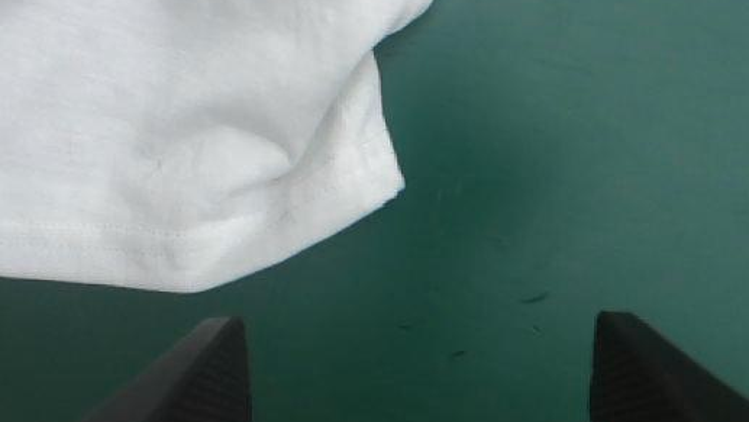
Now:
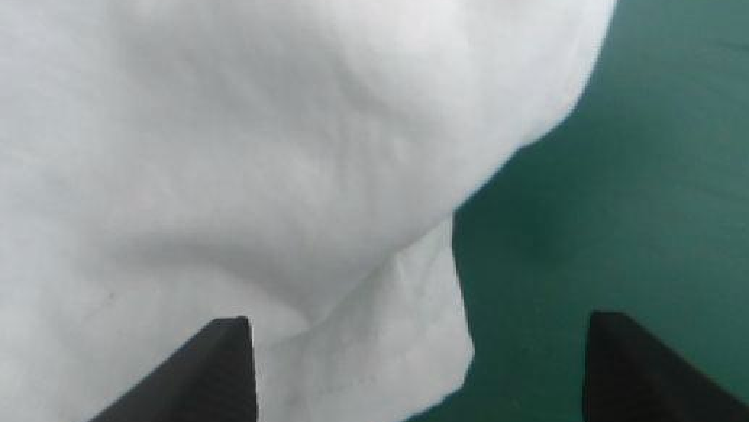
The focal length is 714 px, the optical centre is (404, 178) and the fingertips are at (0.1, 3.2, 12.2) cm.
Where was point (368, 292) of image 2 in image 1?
[326, 131]
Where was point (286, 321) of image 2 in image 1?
[275, 159]
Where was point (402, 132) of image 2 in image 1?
[330, 4]
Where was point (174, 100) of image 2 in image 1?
[196, 21]
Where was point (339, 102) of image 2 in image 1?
out of view
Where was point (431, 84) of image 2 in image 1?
out of view
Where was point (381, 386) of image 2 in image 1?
[339, 192]
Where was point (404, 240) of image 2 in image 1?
[340, 75]
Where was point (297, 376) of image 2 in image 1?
[286, 201]
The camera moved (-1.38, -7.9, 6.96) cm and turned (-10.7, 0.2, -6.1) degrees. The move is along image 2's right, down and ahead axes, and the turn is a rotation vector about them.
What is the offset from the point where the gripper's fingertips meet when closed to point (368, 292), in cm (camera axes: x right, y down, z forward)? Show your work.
Match in image 1: (326, 131)
Lens distortion: small
Corrected for the turn = (326, 131) rotated by (10.7, -0.2, 6.1) degrees = (334, -15)
Disparity in y = -15 - 292 = -307 px
Pixels from centre = -15 - 178 = -193 px
Depth = (focal length · move down - pixels from centre · move ahead) / disparity = (714 · (-7.9) - (-193) · 6.96) / (-307) = (-5640.6 - (-1343.28)) / (-307) = -4297.32 / (-307) = 14.0 cm
Right of the camera = (x - centre x) · depth / focal length = (368 - 404) · 14.0 / 714 = -0.7 cm
Down from the camera = (y - centre y) · depth / focal length = (292 - 178) · 14.0 / 714 = 2.2 cm
From the fingertips = (right, down, depth) - fingertips = (-0.7, 2.2, 14.0) - (0.1, 3.2, 12.2) = (-0.8, -1.0, 1.8) cm
Is that point where the fingertips would close? no
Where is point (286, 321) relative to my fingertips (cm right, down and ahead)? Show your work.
Match in image 1: (275, 159)
Lens distortion: small
Corrected for the turn = (275, 159) rotated by (10.7, -0.2, 6.1) degrees = (279, 9)
Disparity in y = 9 - 321 = -312 px
Pixels from centre = 9 - 178 = -169 px
Depth = (focal length · move down - pixels from centre · move ahead) / disparity = (714 · (-7.9) - (-169) · 6.96) / (-312) = (-5640.6 - (-1176.24)) / (-312) = -4464.36 / (-312) = 14.3 cm
Right of the camera = (x - centre x) · depth / focal length = (286 - 404) · 14.3 / 714 = -2.4 cm
Down from the camera = (y - centre y) · depth / focal length = (321 - 178) · 14.3 / 714 = 2.9 cm
From the fingertips = (right, down, depth) - fingertips = (-2.4, 2.9, 14.3) - (0.1, 3.2, 12.2) = (-2.5, -0.3, 2.1) cm
Is that point where the fingertips would close? no
